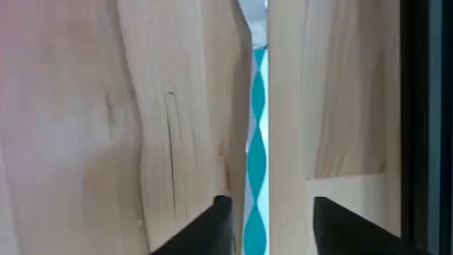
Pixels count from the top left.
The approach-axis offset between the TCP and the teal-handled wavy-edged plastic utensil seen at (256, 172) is four centimetres.
